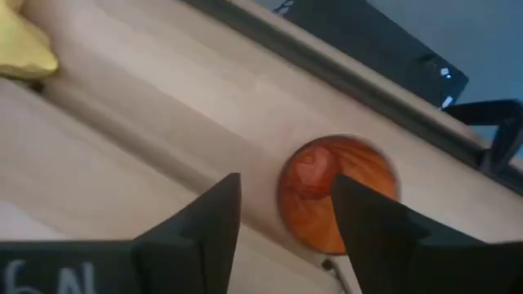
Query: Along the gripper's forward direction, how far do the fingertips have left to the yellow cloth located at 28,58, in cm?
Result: 18.7
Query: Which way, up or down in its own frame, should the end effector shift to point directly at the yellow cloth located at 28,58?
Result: up
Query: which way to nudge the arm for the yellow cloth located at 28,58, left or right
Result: left
